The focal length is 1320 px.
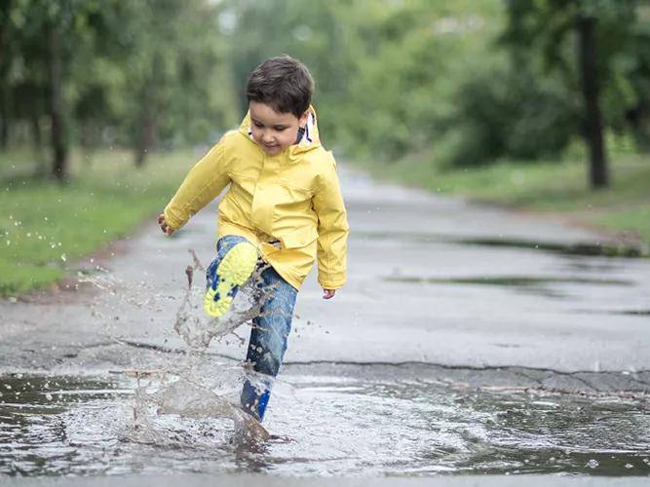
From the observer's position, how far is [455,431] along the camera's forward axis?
6.17 meters

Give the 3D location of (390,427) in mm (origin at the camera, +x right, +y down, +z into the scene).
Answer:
(308, 868, 6251)

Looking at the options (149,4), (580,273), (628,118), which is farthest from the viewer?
(628,118)

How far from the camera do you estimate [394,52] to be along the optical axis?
73313mm

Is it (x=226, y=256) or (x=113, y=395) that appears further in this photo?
(x=113, y=395)

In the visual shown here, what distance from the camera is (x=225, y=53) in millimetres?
51606

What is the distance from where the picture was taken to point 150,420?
6.12m

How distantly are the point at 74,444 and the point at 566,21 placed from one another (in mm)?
30756

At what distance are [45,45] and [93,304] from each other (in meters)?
23.9

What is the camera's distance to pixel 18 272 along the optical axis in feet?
37.6

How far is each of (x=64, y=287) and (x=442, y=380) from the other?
4539 mm

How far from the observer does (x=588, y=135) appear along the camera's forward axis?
1359 inches

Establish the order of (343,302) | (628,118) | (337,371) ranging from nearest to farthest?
(337,371) < (343,302) < (628,118)

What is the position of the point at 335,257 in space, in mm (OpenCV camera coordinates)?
(48, 64, 5947)

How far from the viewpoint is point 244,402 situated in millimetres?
5867

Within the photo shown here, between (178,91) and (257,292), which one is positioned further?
(178,91)

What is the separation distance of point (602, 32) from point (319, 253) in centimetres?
3044

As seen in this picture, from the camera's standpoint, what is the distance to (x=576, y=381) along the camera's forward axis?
7.89m

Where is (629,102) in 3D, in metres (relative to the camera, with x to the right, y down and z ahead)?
(9.96, -4.61, 43.46)

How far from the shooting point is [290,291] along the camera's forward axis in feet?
19.1

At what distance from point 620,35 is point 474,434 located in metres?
30.0

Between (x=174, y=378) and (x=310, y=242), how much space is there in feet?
5.75
